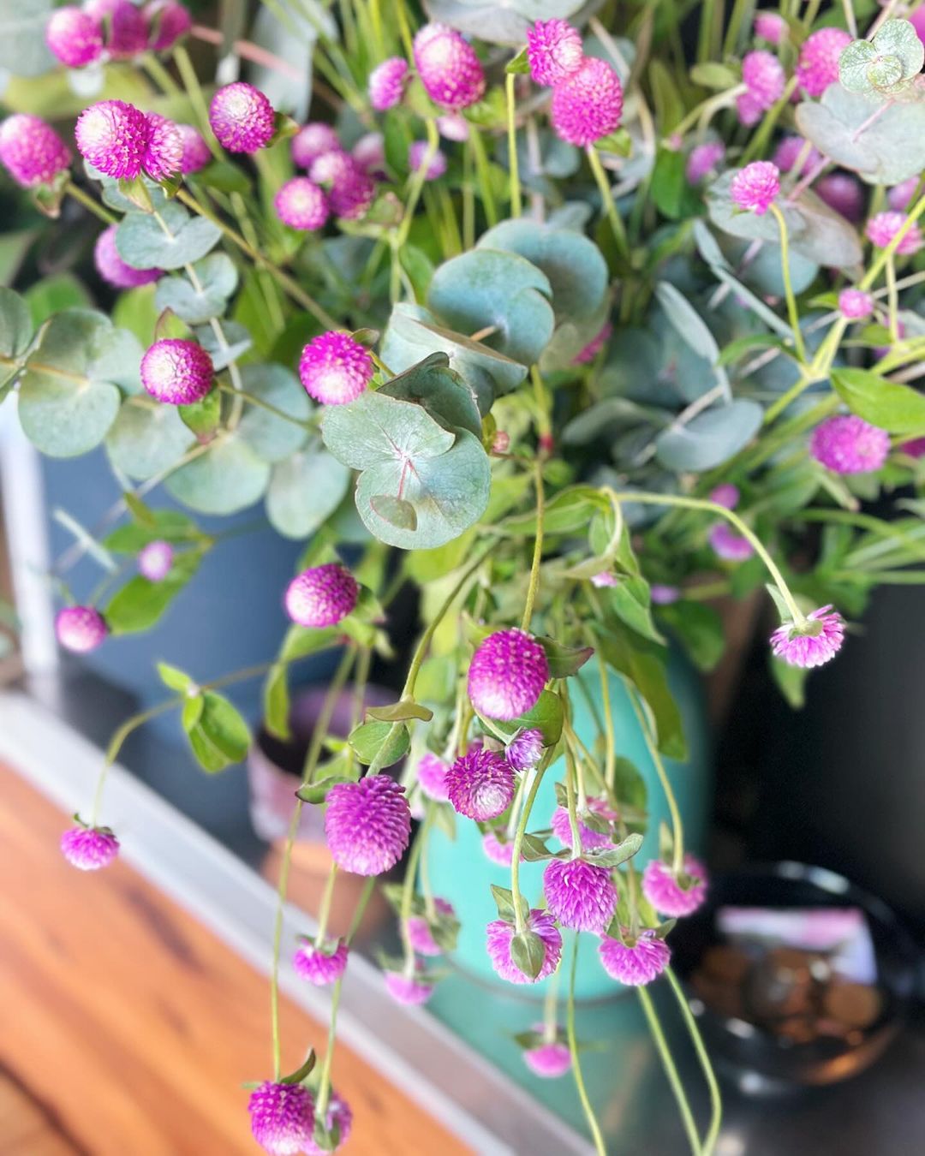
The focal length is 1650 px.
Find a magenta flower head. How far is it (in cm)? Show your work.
Pixel: (367, 825)
Edges: (362, 874), (372, 775)
Size in pixels = √((372 − 362)² + (874 − 775)²) = 100 px
Real size ≈ 2.8 cm
Distance = focal length × real size / size in pixels = 1650 × 2.8 / 100 = 46.2 cm
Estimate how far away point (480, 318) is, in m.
0.517
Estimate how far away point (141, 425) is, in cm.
56.5
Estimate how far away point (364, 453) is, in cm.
46.6
